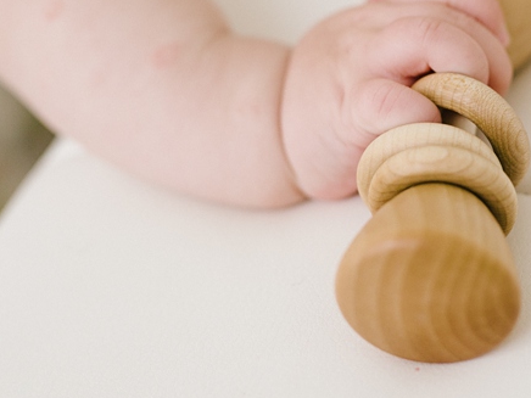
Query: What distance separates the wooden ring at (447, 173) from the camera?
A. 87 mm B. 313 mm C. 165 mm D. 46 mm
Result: B.
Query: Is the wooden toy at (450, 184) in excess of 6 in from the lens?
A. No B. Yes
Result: B.
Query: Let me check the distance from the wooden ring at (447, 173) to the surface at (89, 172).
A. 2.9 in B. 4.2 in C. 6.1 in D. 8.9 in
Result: C.
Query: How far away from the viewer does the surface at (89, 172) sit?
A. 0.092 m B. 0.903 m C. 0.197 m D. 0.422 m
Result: D.
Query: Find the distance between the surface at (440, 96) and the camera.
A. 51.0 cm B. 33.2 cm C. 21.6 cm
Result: B.
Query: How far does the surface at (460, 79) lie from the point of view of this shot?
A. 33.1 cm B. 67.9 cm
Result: A.
